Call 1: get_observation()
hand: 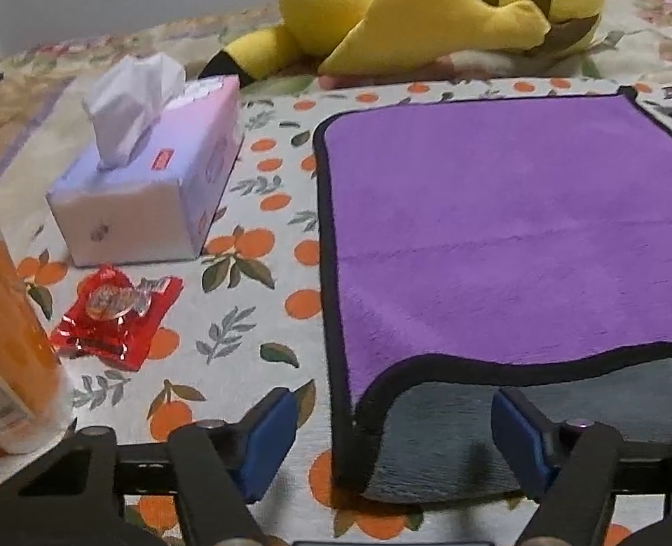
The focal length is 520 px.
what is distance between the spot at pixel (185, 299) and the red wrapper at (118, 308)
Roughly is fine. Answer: 4 centimeters.
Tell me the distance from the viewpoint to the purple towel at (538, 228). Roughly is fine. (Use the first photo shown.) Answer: 29 centimeters.
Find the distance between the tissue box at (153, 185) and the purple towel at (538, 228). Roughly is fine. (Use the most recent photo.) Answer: 22 centimeters.
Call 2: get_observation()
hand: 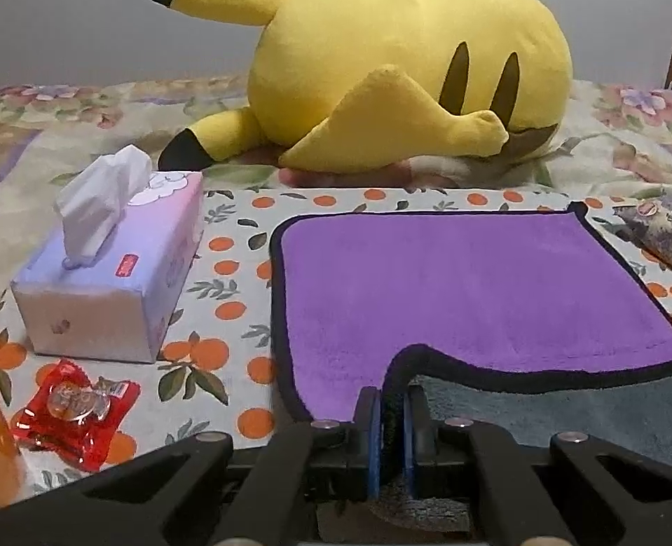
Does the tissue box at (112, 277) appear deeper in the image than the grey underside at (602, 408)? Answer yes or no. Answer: Yes.
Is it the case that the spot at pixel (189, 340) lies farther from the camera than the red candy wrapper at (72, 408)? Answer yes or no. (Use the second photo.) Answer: Yes.
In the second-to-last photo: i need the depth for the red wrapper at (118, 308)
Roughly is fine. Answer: 26 centimeters.
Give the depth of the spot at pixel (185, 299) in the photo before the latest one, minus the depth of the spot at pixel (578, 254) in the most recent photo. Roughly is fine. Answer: -14 centimeters.
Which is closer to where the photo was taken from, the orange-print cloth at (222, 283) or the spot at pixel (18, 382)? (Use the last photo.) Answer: The spot at pixel (18, 382).
